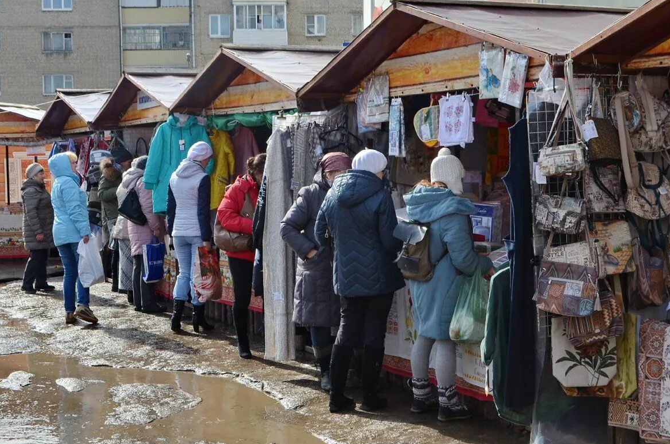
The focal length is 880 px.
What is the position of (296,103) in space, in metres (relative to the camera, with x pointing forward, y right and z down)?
(7.79, -0.34, -1.05)

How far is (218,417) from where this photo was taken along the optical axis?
644cm

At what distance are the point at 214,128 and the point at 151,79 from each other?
6.10 ft

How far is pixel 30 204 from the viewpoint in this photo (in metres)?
11.5

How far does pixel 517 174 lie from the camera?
5.22 m

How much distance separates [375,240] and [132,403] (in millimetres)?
2314

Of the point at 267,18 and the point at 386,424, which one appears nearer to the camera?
the point at 386,424

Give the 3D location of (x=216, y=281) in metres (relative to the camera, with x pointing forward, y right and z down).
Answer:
(9.03, -1.22, 0.60)

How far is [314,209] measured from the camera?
22.0 ft

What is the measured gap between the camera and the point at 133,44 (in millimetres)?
46566

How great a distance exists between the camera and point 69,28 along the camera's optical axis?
46.5m

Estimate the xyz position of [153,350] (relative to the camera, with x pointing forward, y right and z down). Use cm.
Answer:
(860, -177, 125)

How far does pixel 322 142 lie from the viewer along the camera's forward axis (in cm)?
767

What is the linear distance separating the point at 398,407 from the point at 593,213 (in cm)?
233

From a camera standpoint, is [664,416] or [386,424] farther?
[386,424]

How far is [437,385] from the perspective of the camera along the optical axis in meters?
6.15

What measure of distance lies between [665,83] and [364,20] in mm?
11448

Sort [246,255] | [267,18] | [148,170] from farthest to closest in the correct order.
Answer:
[267,18] > [148,170] > [246,255]

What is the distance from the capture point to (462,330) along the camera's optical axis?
5787 millimetres

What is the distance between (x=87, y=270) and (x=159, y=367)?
2.47 m

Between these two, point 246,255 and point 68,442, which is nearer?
point 68,442

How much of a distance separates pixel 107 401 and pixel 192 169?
111 inches

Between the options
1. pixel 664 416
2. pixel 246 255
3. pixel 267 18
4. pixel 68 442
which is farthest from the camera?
pixel 267 18
